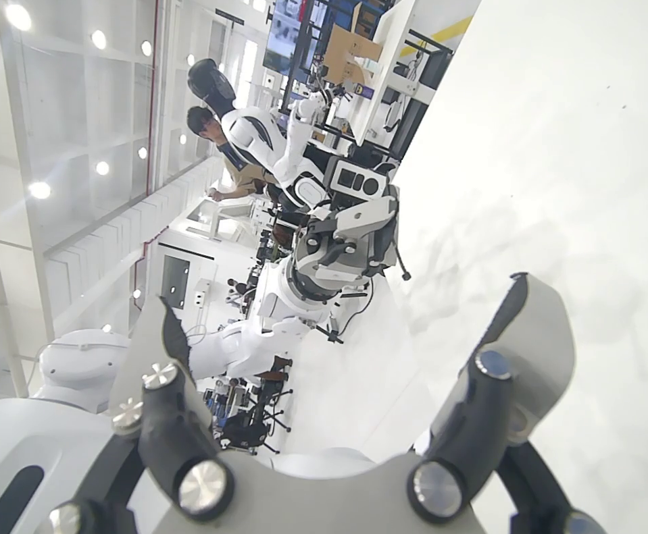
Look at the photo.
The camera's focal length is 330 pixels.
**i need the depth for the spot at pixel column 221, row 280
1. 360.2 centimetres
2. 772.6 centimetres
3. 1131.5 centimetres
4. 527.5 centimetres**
4.

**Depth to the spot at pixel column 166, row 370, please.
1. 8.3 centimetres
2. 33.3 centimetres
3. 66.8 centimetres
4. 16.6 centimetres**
1.

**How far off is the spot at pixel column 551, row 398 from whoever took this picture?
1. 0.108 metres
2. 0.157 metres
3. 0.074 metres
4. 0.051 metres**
3.

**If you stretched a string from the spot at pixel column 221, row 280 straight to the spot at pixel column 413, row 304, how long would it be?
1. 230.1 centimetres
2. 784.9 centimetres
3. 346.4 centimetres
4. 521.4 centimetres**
4.

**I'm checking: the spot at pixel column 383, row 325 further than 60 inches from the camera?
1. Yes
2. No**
1.

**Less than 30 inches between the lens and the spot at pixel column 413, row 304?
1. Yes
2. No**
1.

